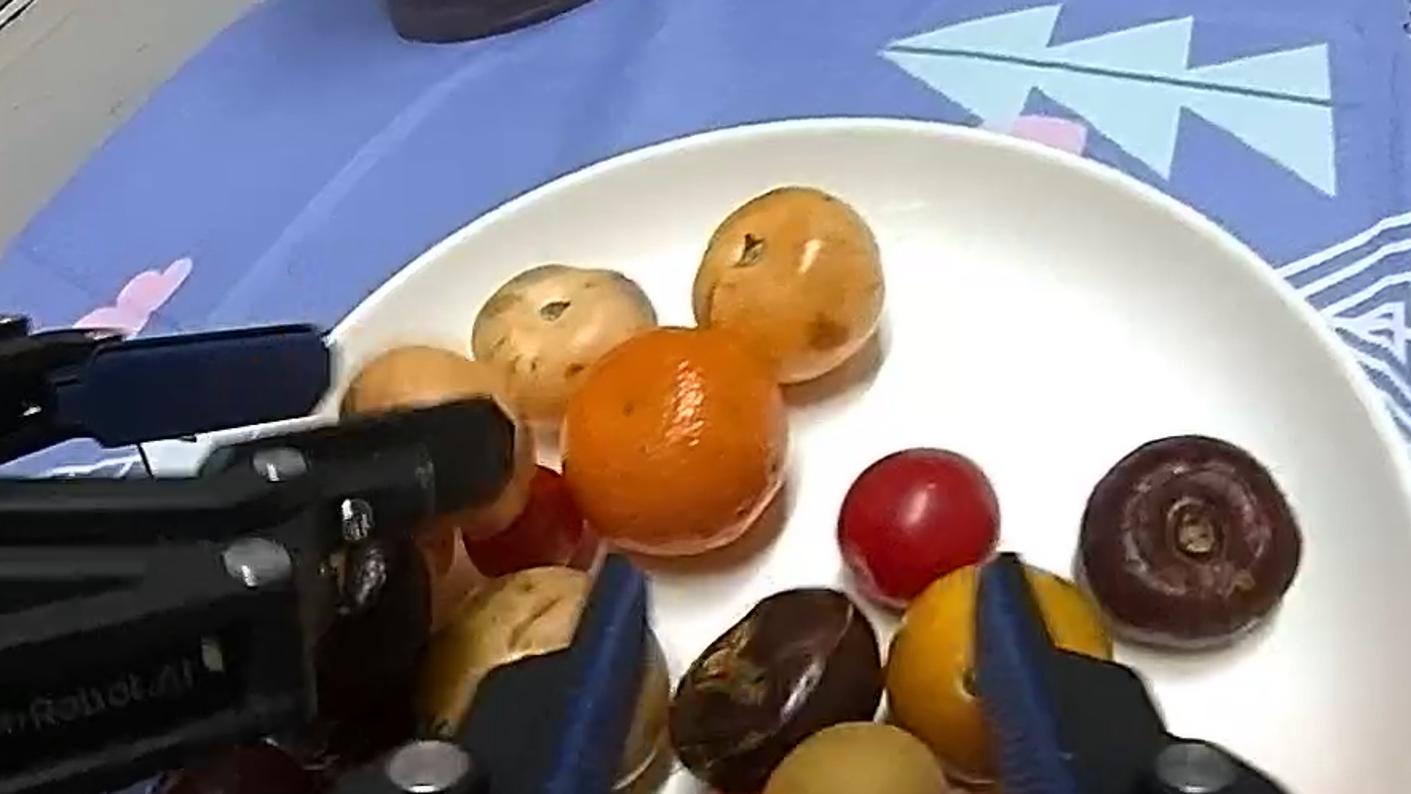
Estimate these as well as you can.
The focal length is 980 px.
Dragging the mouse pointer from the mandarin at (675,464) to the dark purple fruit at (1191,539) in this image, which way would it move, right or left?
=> right
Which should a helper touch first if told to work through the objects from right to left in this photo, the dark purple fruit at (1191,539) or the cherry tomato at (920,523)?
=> the dark purple fruit
